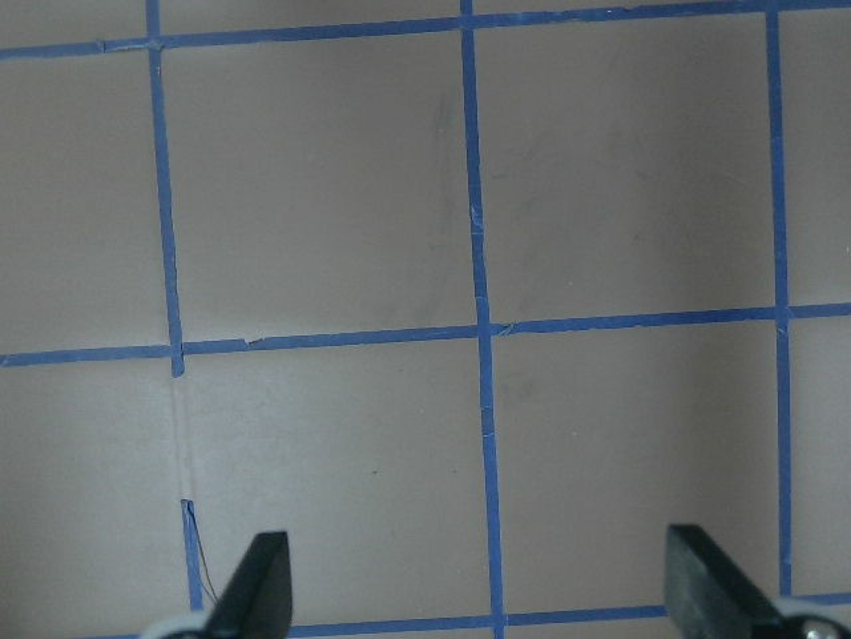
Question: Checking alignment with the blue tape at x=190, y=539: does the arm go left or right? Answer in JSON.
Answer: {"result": "left"}

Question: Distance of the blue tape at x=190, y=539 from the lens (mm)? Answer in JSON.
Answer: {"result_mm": 506}

